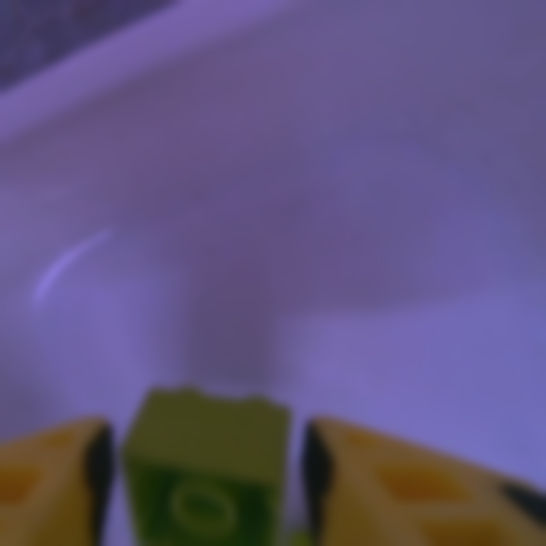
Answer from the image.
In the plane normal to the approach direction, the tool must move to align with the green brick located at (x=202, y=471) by one millimetre left and three millimetres down.
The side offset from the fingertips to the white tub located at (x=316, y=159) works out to twenty-five millimetres right.
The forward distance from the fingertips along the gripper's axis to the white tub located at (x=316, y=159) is thirty-six millimetres.
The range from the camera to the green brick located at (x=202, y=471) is eighty-nine millimetres.
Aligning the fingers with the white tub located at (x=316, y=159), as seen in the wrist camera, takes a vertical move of fifty millimetres up.
